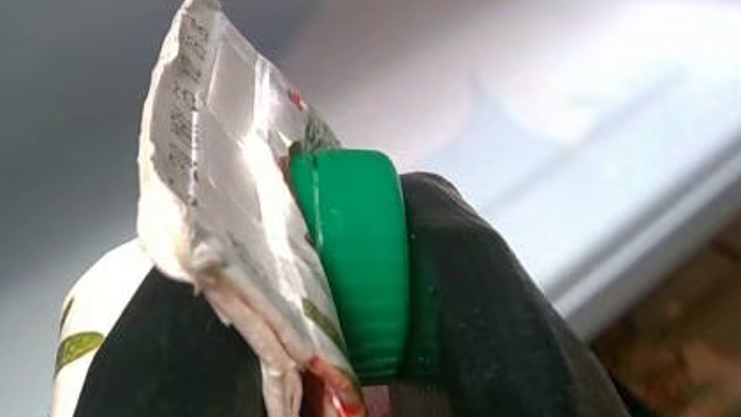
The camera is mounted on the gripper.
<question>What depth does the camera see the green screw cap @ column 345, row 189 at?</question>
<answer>78 millimeters</answer>
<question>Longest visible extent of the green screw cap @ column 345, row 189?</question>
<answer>24 millimeters</answer>
